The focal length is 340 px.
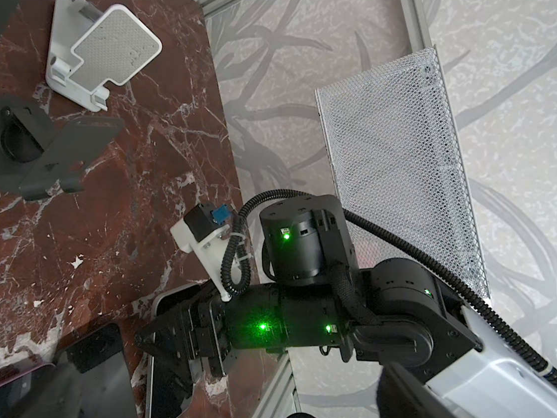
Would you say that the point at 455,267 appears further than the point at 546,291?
No

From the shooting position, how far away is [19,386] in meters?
0.232

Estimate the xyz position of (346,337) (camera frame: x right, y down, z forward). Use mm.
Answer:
(54, 100, 301)

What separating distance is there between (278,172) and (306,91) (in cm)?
16.4

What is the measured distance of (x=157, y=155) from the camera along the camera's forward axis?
1.463ft

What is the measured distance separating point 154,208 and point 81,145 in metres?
0.185

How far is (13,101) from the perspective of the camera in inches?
10.42

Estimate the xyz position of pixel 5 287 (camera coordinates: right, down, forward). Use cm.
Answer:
(-21.7, 5.9, 24.0)

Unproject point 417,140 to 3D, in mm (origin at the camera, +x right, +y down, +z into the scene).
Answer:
(209, -102, 556)

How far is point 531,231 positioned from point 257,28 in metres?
0.596

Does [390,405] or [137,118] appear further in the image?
[137,118]

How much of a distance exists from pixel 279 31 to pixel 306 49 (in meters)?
0.067

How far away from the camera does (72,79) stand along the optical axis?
31.2 cm

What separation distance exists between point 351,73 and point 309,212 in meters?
0.457

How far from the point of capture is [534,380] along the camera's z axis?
285 mm

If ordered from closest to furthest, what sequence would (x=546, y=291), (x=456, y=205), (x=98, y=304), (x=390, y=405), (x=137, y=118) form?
(x=390, y=405), (x=98, y=304), (x=137, y=118), (x=456, y=205), (x=546, y=291)

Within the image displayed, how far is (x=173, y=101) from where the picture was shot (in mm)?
504

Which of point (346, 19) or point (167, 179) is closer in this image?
point (167, 179)

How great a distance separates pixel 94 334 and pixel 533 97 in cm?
68.8

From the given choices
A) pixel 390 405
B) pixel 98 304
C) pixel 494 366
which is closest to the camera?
pixel 390 405

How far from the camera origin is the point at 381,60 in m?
0.632

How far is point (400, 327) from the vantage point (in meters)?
0.263

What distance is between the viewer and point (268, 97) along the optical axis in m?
0.702
